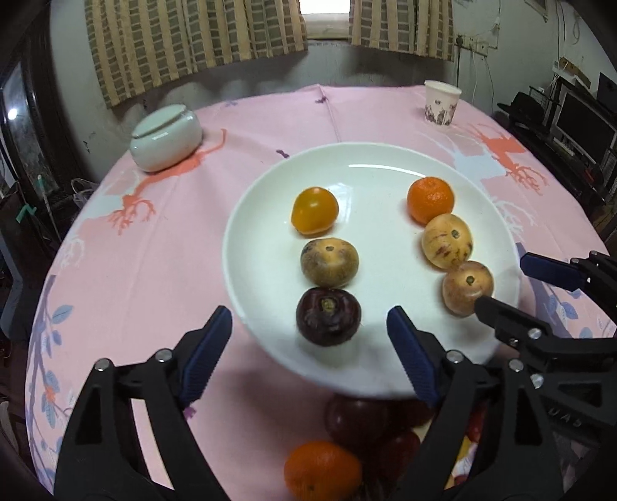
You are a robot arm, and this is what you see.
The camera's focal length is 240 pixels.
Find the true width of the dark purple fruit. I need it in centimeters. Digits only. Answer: 4.1
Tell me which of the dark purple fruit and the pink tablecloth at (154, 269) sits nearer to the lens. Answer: dark purple fruit
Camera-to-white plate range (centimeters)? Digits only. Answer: 21.3
